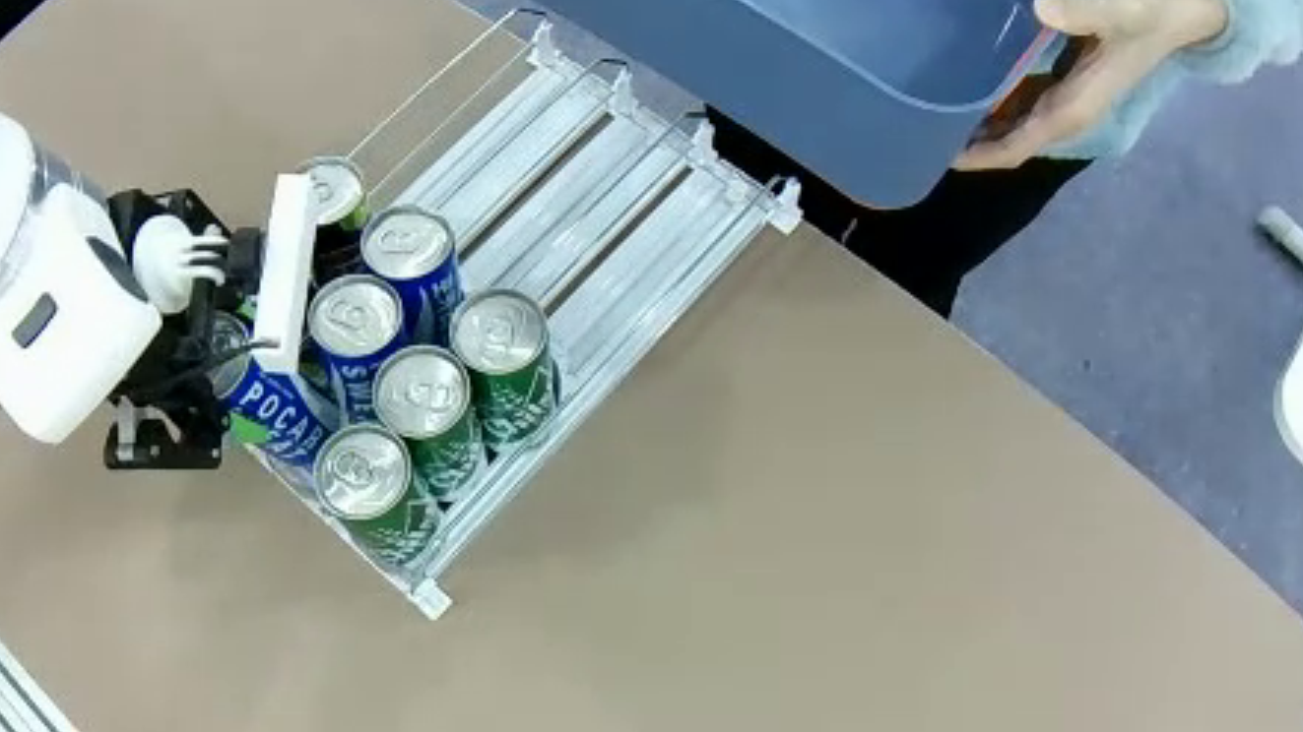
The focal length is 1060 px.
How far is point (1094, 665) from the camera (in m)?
0.617
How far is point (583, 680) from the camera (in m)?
0.639
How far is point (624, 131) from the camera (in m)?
0.751
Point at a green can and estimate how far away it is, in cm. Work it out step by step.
Location: (421, 388)
Edge pixels: (402, 442), (472, 393)
Span in the image = √((472 - 402)² + (442 - 393)²) = 85 px
Real span ≈ 4.4 cm
Depth = focal length · real span / span in the image = 1060 · 4.4 / 85 = 54.9 cm
